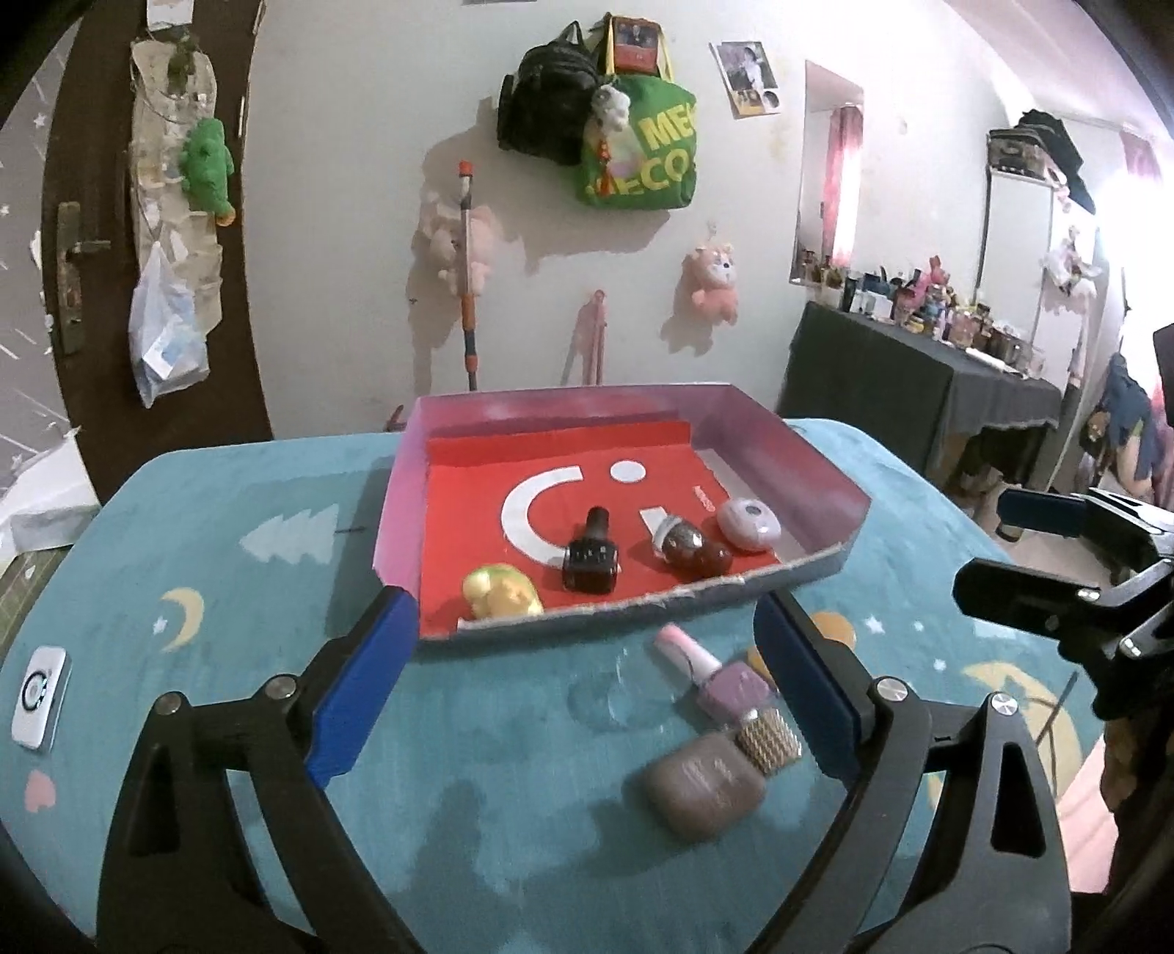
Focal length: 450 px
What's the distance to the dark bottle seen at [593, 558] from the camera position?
11.2 inches
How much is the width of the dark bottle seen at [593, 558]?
1.3 inches
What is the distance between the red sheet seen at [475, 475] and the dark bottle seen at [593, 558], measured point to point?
6.3 inches
